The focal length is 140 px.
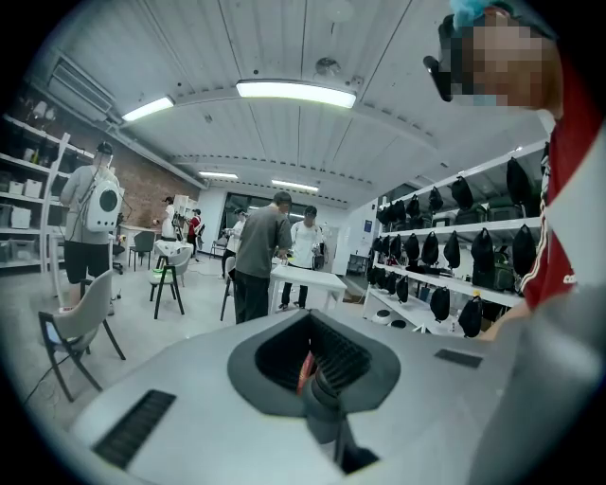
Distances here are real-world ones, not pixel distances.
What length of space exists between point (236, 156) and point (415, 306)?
4364 mm

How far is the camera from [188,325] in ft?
3.799

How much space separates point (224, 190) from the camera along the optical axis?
4.659 m

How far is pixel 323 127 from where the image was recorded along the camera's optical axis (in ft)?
6.016

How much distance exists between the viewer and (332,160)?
8.744 ft

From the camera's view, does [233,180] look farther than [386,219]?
Yes

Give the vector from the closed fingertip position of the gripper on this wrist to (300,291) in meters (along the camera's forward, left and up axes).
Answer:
(2.048, 0.086, -0.740)

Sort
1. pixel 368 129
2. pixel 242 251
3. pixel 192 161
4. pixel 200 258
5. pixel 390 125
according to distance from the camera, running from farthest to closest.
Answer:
pixel 200 258
pixel 192 161
pixel 368 129
pixel 390 125
pixel 242 251

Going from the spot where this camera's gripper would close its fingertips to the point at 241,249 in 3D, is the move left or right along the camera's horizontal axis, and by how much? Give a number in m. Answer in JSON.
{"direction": "left", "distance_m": 0.531}

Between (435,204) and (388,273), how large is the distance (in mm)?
898

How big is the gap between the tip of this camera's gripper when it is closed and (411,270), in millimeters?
1629

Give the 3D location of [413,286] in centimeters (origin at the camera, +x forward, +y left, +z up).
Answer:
(253.8, -228.1, -97.6)

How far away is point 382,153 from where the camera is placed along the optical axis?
209.4 centimetres

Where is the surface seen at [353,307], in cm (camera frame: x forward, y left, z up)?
(261.5, -95.4, -133.2)

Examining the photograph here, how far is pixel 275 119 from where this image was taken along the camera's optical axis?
1785 millimetres

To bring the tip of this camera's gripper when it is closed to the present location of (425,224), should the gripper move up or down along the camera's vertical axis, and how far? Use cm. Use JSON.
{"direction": "up", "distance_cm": 23.5}

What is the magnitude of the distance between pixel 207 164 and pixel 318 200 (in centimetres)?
351.0

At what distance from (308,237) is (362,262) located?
3.280 meters

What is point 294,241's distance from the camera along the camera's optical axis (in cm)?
208.2

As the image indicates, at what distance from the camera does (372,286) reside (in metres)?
1.870

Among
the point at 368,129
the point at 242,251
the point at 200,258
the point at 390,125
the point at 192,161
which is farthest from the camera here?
the point at 200,258

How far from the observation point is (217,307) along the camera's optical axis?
173.6 centimetres

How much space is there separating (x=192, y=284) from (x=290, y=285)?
5.959 ft

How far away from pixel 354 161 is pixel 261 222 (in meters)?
2.400

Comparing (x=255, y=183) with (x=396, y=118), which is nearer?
(x=396, y=118)

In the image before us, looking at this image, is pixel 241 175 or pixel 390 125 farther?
pixel 241 175

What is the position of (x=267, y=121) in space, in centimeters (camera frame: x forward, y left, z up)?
(183.7, 60.3, 188.3)
